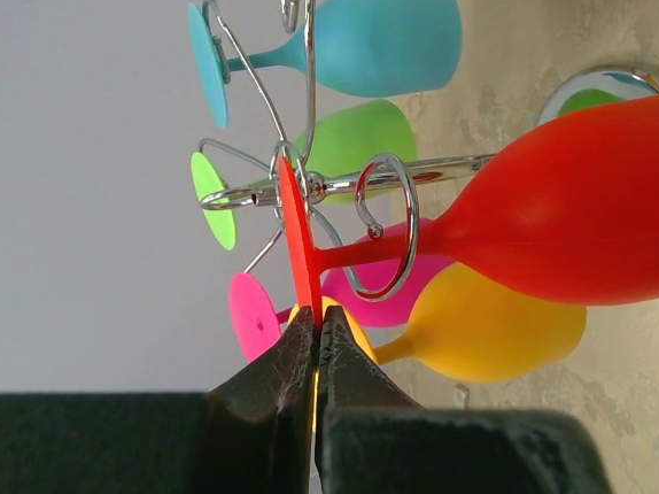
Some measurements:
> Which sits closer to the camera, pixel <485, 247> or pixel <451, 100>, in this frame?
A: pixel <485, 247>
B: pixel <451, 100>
A: pixel <485, 247>
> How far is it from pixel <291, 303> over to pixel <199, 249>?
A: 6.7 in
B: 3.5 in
A: 6.7 in
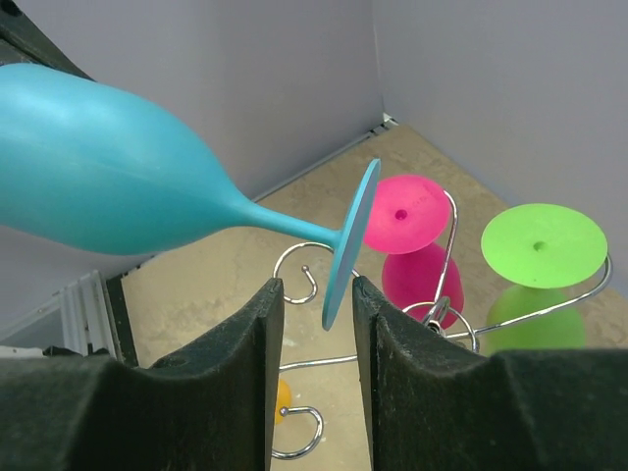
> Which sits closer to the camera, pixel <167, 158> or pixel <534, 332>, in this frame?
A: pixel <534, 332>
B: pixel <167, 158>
B: pixel <167, 158>
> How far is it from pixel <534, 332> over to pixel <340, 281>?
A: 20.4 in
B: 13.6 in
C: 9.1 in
C: 9.1 in
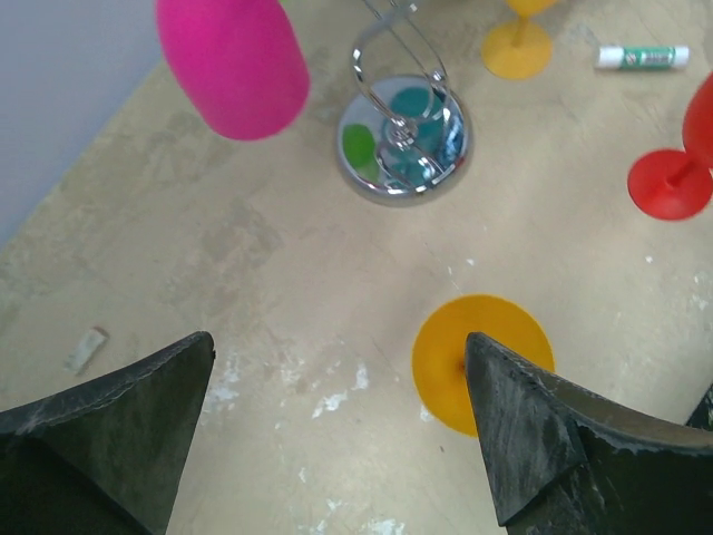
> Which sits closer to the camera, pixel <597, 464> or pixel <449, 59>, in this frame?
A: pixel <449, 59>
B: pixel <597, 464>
B: pixel <597, 464>
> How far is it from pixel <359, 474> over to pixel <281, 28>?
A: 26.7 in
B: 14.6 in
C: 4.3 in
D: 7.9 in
B: 14.6 in
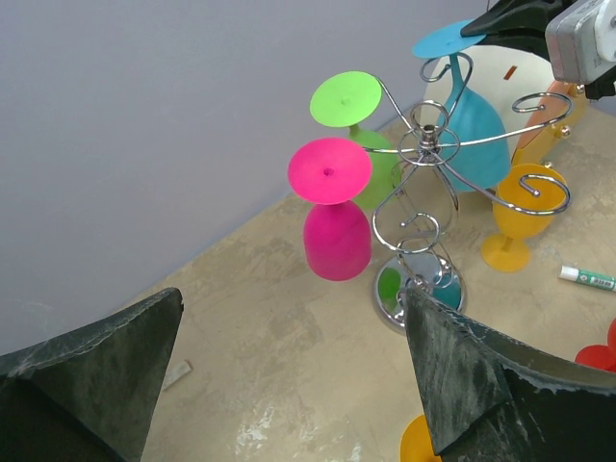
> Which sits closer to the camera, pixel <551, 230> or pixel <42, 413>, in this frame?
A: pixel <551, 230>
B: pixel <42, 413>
B: pixel <42, 413>
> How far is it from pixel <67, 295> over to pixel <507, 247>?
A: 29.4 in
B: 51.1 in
A: 29.4 in
